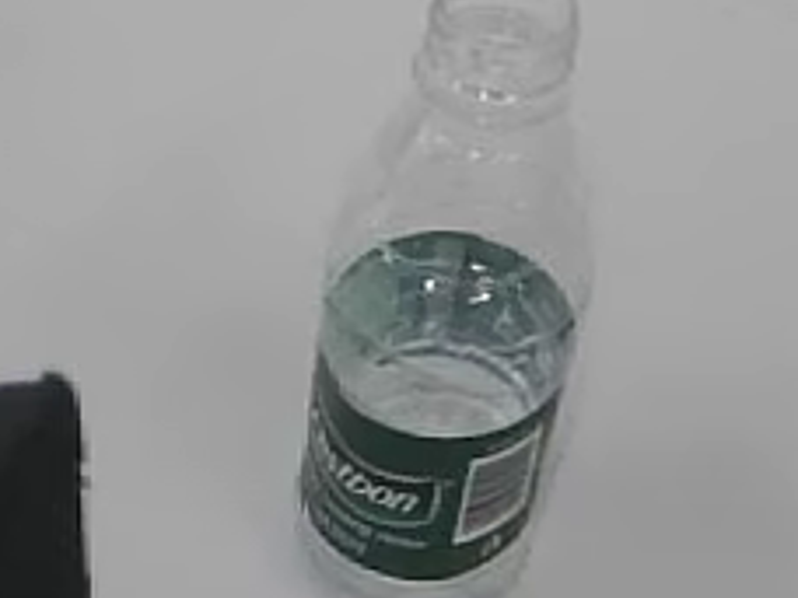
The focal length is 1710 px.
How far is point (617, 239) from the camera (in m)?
0.537
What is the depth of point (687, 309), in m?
0.516
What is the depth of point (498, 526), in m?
0.401
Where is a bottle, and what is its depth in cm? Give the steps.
Pixel: (446, 354)
Edge pixels: (323, 273), (582, 316)
Apparent size = √((582 - 323)² + (316 - 273)²) = 263 px
Physical size ≈ 5.6 cm
Distance from the camera = focal length · physical size / apparent size = 1710 · 5.6 / 263 = 36.4 cm
